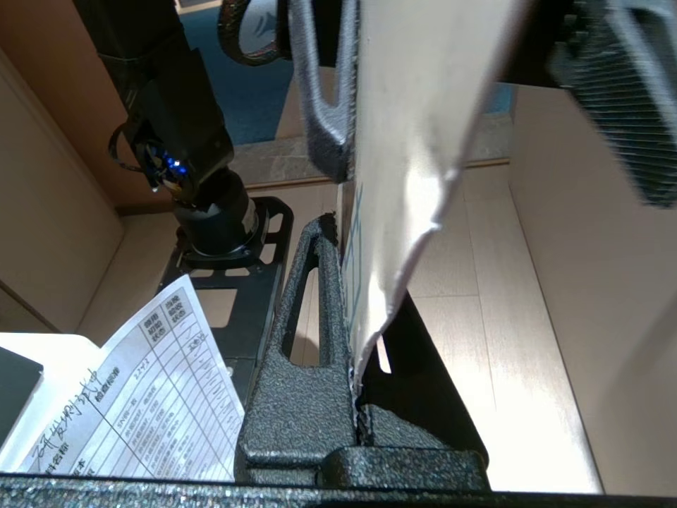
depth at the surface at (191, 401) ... 29.2 cm
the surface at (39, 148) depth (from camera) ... 114.4 cm
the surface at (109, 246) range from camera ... 137.8 cm
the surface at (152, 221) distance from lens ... 146.7 cm
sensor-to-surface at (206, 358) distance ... 29.7 cm
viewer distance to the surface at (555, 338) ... 93.4 cm
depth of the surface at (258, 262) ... 51.5 cm
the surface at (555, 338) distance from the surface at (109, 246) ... 124.3 cm
